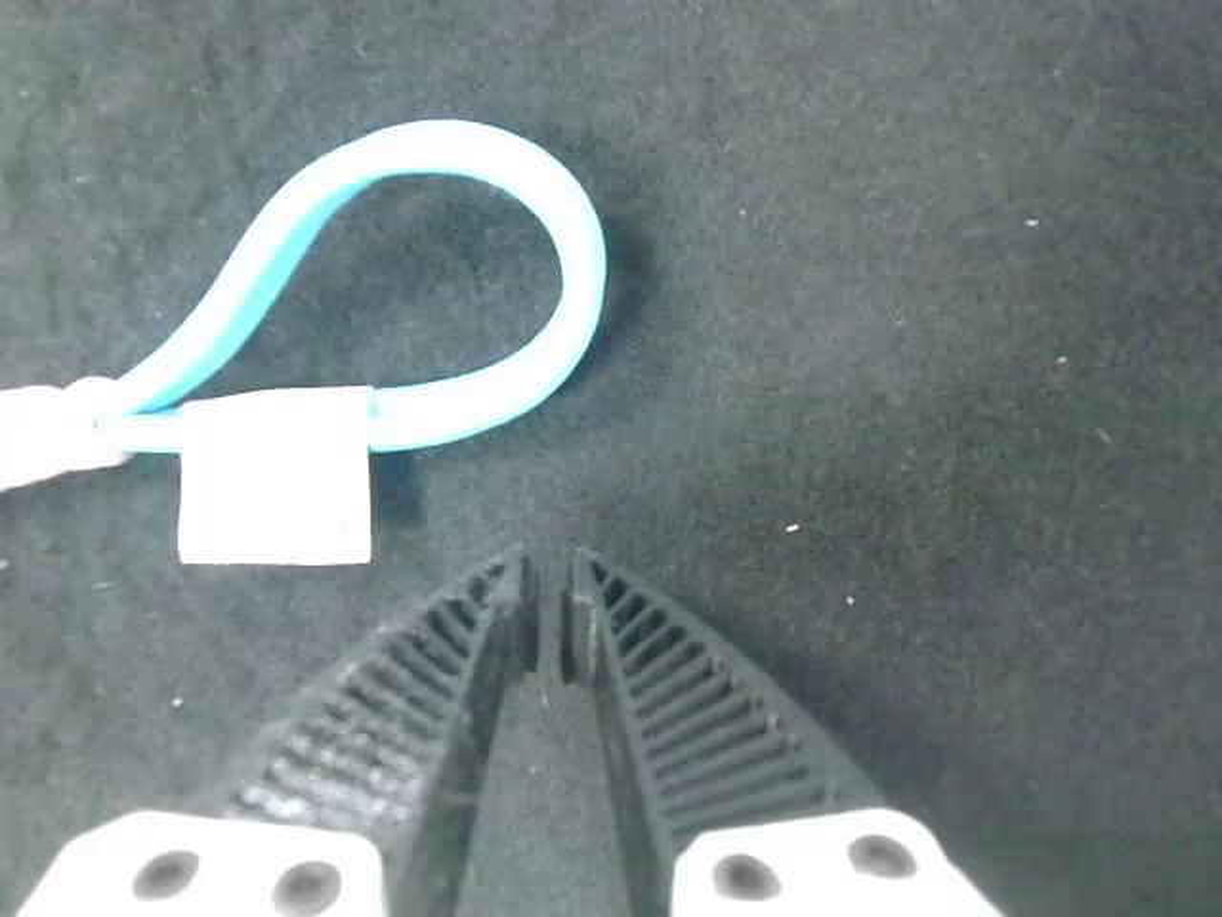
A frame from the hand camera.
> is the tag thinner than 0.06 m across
Yes.
